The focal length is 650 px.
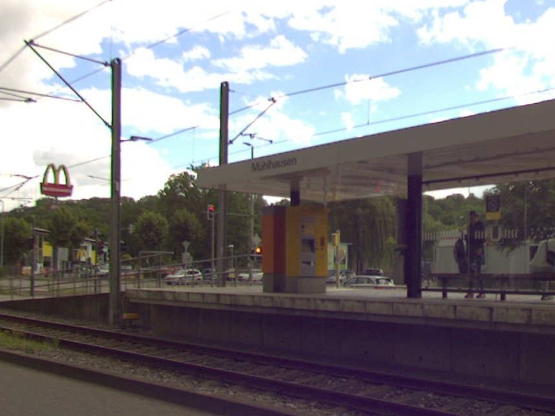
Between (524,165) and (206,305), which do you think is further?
(206,305)

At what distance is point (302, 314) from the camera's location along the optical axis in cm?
1150

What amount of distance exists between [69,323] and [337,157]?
1267cm

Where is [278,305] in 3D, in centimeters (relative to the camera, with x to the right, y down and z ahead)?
(3, 173, 1191)

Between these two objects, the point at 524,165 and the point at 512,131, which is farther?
the point at 524,165

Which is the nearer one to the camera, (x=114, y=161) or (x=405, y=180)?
(x=405, y=180)

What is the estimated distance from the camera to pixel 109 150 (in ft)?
63.4

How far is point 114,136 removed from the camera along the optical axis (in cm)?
1944

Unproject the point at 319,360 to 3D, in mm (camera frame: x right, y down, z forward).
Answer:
(770, 2677, 11676)

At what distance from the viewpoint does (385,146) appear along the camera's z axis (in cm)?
1063

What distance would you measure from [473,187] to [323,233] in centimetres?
360

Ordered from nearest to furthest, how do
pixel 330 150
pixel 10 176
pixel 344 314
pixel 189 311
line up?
1. pixel 344 314
2. pixel 330 150
3. pixel 189 311
4. pixel 10 176

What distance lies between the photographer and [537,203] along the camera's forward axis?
2972cm

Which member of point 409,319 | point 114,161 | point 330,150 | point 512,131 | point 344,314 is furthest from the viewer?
point 114,161

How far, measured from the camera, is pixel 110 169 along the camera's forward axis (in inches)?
760

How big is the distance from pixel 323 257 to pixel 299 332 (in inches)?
117

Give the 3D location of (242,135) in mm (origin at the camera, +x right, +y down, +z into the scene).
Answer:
(-1069, -2291, 22001)

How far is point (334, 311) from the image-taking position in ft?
35.2

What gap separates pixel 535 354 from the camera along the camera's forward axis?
8478mm

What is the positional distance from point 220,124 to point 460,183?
9848 mm

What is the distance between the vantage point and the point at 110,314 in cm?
1885

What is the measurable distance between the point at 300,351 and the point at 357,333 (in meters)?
1.64

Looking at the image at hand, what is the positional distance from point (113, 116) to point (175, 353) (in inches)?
342
